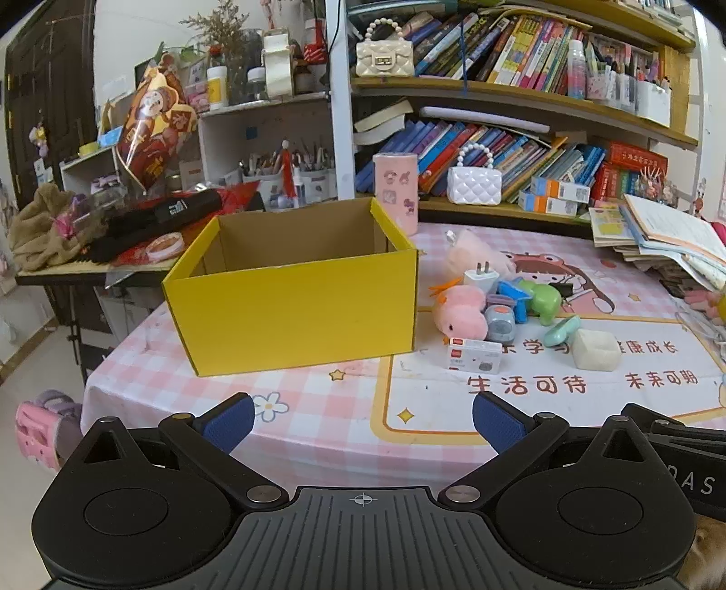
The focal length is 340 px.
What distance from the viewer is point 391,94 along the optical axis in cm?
69.4

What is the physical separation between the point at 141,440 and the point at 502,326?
0.344 meters

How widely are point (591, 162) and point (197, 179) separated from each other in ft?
3.543

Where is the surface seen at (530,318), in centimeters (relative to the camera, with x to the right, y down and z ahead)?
(21.5, 0.8, 40.6)

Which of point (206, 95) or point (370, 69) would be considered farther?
point (206, 95)

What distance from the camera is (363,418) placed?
0.948 feet

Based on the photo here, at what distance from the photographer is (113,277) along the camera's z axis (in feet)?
1.839

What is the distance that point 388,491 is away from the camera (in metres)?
0.061

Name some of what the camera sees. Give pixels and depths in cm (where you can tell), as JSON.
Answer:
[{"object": "cluttered side table", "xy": [72, 267]}, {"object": "open yellow cardboard box", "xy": [295, 309], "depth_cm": 31.0}]

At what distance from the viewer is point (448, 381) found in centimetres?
32.2

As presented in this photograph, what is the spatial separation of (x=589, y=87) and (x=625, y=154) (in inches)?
8.57

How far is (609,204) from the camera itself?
649 mm

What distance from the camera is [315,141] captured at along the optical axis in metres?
0.930

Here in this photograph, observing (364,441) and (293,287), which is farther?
(293,287)

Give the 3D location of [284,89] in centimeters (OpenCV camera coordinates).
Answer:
(-16.7, -46.2, 57.6)

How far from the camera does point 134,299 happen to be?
1.095 meters

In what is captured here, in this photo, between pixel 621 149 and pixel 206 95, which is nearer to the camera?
pixel 621 149

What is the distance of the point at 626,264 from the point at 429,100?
58.3 cm
